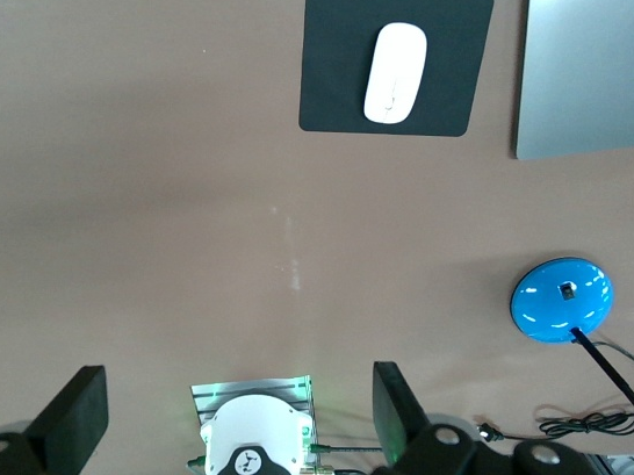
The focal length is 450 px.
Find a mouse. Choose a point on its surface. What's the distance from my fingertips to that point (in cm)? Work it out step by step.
Where the fingertips would meet: at (242, 371), depth ≈ 16.4 cm
Mouse: at (400, 56), depth ≈ 49.9 cm
Ahead = object depth - fingertip depth = 49.9 - 16.4 = 33.5 cm
Right of the fingertips ≈ 15.4 cm
Down from the fingertips ≈ -22.4 cm
Total distance = √(ahead² + right² + down²) = √(33.5² + 15.4² + (-22.4)²) = 43.1 cm
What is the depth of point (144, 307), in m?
0.657
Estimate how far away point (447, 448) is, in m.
0.099
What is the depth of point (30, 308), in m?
0.657
